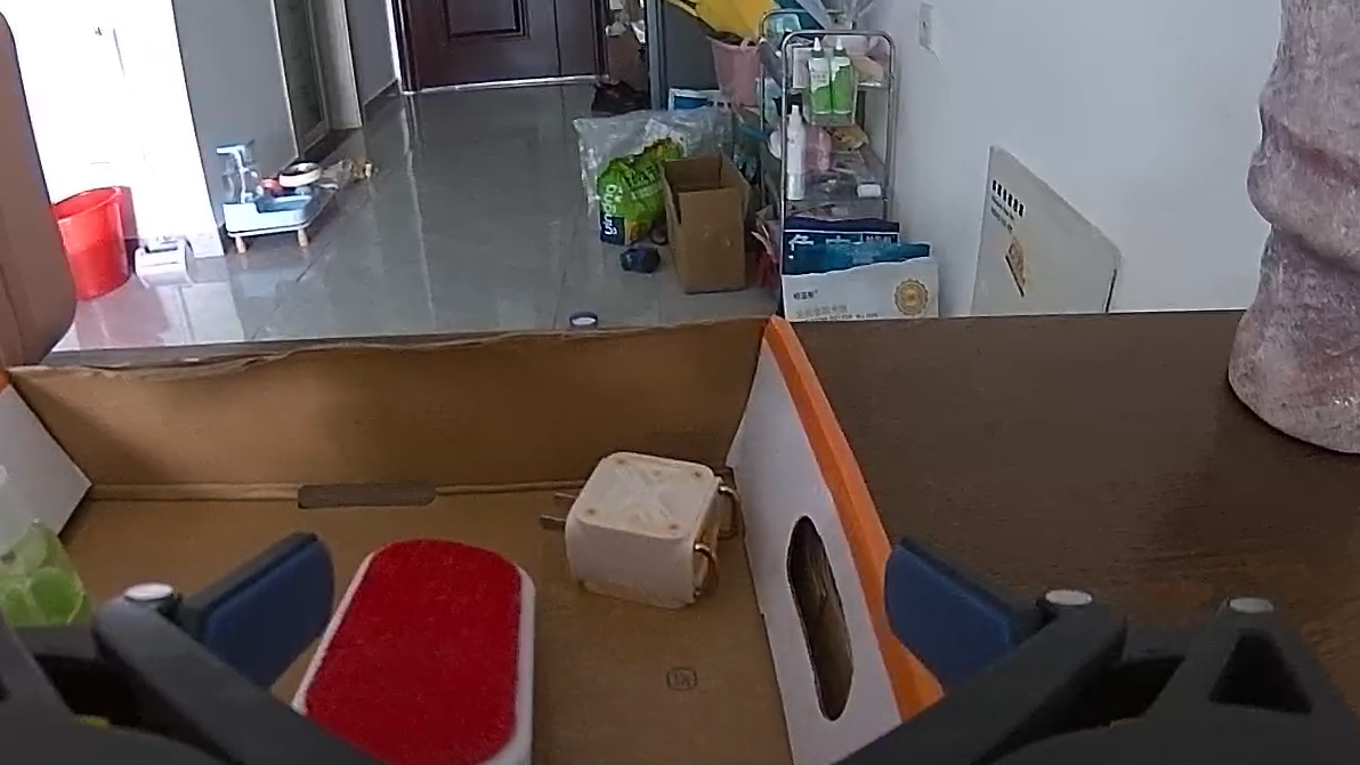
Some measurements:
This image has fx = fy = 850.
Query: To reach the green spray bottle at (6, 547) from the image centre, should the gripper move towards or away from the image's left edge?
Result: towards
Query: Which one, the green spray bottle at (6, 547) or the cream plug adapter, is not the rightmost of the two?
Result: the green spray bottle
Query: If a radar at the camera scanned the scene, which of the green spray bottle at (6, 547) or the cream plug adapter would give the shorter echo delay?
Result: the green spray bottle
